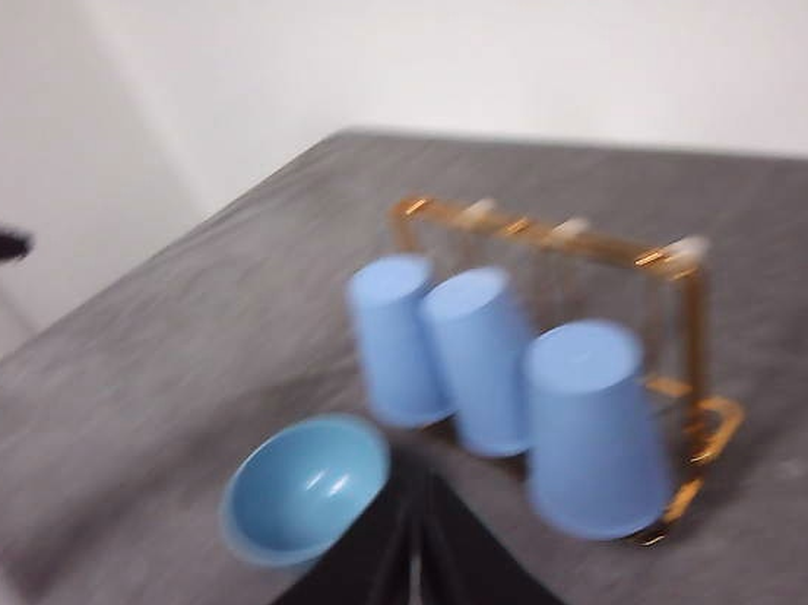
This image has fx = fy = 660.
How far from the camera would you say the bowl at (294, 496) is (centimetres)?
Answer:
50.7 cm
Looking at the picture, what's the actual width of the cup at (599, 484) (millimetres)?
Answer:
67 mm
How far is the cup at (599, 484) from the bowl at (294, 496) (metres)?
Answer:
0.245 m
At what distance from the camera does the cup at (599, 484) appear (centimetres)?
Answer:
36.3 cm
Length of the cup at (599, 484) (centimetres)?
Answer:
12.7 cm
